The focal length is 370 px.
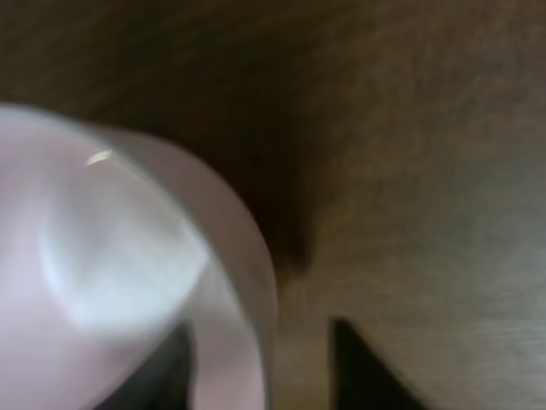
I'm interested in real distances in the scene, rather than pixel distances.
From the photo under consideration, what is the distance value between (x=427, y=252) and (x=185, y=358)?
72mm

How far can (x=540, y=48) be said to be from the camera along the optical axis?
0.288 ft

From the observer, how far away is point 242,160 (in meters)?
0.115

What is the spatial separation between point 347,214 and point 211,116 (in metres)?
0.051

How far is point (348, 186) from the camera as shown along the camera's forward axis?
0.357 ft

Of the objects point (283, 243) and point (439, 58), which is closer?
point (439, 58)

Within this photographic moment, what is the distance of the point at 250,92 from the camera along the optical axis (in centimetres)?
10.9

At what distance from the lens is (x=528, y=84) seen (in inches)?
3.55

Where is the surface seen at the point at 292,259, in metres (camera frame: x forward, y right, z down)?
(0.120, 0.006, 0.017)

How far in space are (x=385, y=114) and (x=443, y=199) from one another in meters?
0.028

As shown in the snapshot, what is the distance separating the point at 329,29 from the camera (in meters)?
0.098

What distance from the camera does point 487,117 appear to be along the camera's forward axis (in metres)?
0.094

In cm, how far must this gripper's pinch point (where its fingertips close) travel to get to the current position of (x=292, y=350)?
4.1

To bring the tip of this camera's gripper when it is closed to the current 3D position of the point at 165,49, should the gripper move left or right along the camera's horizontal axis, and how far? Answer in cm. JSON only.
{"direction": "left", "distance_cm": 2.8}

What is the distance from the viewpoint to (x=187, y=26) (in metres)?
0.108

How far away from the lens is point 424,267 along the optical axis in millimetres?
109

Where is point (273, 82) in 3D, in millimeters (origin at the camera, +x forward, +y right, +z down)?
(106, 0, -35)

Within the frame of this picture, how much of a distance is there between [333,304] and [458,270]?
0.038m

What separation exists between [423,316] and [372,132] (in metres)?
0.058

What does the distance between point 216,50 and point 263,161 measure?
0.116 ft

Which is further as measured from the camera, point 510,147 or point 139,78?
point 139,78

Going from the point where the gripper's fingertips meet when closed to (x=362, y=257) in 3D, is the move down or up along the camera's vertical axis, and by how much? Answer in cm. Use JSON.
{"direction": "up", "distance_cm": 1.8}

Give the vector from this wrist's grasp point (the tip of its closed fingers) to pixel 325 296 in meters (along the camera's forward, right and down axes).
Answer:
(0.026, 0.022, -0.005)

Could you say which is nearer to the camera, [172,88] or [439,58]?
[439,58]

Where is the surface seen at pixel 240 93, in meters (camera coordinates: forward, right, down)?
(0.109, -0.010, -0.033)
